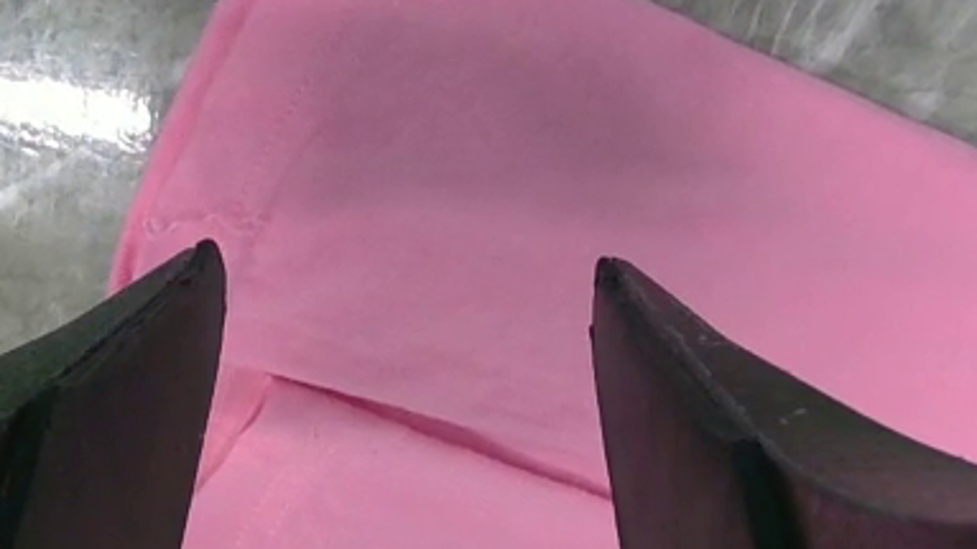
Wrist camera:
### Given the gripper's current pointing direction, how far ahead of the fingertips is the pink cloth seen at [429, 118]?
around 49 millimeters

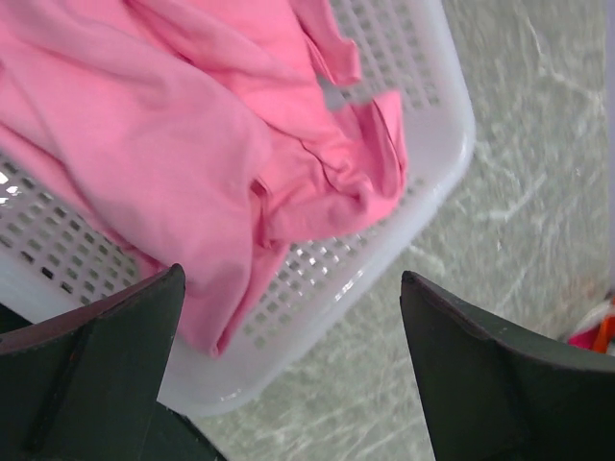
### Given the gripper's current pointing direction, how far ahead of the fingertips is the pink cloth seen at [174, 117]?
around 101 millimeters

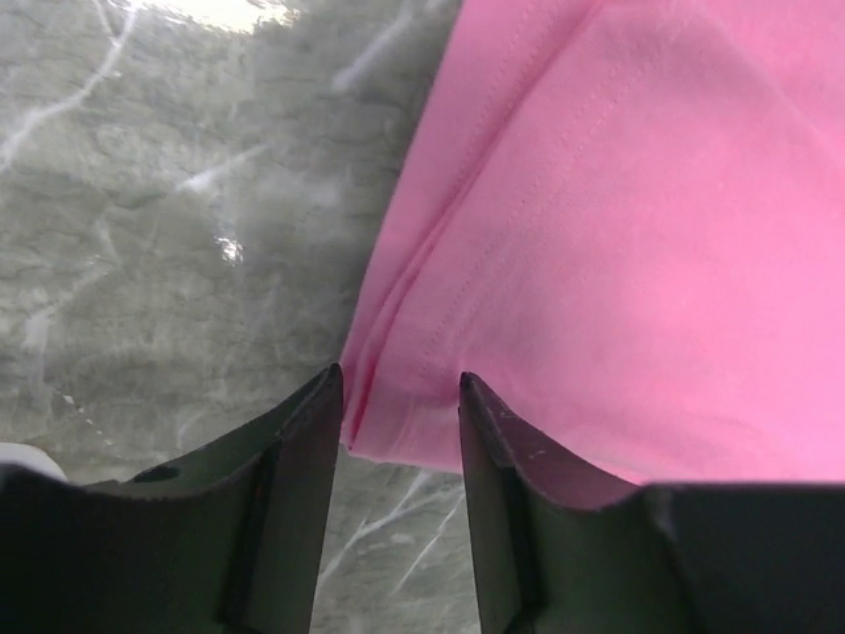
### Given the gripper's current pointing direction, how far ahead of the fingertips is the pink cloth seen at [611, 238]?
around 36 millimeters

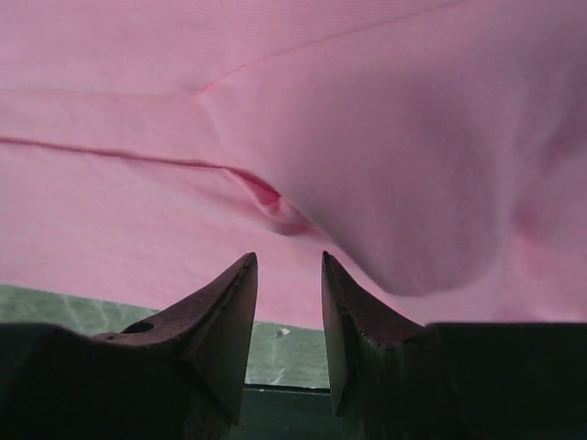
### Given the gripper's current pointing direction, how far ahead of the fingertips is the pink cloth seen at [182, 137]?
around 42 millimeters

